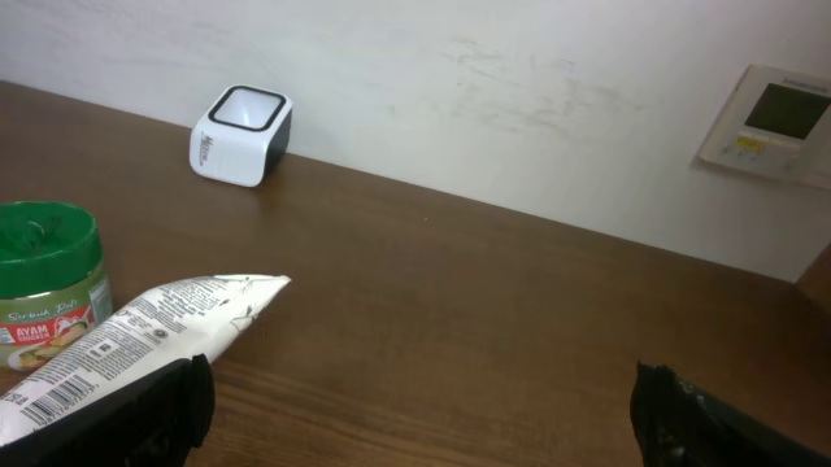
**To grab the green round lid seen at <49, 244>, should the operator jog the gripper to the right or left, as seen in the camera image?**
Left.

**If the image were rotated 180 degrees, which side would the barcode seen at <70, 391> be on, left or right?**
Right.

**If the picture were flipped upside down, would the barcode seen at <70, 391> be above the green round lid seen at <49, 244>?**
Yes.

